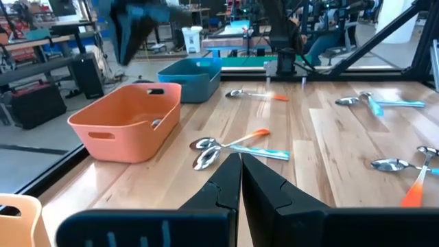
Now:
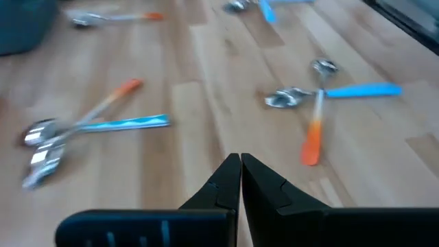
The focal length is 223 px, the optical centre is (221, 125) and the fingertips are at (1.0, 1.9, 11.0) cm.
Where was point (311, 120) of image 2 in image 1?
[413, 184]
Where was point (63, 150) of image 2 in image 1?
[216, 156]
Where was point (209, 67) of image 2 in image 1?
[322, 134]
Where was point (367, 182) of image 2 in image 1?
out of view
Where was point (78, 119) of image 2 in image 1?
[227, 143]
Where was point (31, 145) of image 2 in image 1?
[199, 148]
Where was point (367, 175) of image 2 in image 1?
out of view
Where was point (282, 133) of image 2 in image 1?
[382, 186]
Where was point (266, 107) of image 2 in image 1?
[369, 168]
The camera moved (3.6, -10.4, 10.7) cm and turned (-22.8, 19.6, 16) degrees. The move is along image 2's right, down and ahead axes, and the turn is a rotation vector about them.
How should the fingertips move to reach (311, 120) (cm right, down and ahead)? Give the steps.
Match in image 1: (413, 184)
Lens distortion: small
Corrected for the turn = (413, 184) rotated by (22.8, -19.6, -16) degrees = (305, 55)
Parallax in y = 55 - 120 = -65 px
Pixels from centre = 55 - 125 = -70 px
Depth = (focal length * move down - pixels from centre * move ahead) / parallax = (223 * (-10.4) - (-70) * 10.7) / (-65) = (-2319.2 - (-749)) / (-65) = -1570.2 / (-65) = 24.2 cm
Right of the camera = (x - centre x) * depth / focal length = (311 - 221) * 24.2 / 223 = 9.8 cm
Down from the camera = (y - centre y) * depth / focal length = (120 - 125) * 24.2 / 223 = -0.5 cm
From the fingertips = (right, down, depth) - fingertips = (9.8, -0.5, 24.2) - (1.0, 1.9, 11.0) = (8.8, -2.4, 13.2) cm
Between the fingers? no
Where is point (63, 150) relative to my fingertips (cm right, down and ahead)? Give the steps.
Match in image 1: (216, 156)
Lens distortion: small
Corrected for the turn = (216, 156) rotated by (22.8, -19.6, -16) degrees = (131, 77)
Parallax in y = 77 - 150 = -73 px
Pixels from centre = 77 - 125 = -48 px
Depth = (focal length * move down - pixels from centre * move ahead) / parallax = (223 * (-10.4) - (-48) * 10.7) / (-73) = (-2319.2 - (-513.6)) / (-73) = -1805.6 / (-73) = 24.7 cm
Right of the camera: about -17.7 cm
Down from the camera: about 2.8 cm
From the fingertips = (right, down, depth) - fingertips = (-17.7, 2.8, 24.7) - (1.0, 1.9, 11.0) = (-18.7, 0.9, 13.7) cm
Between the fingers? no
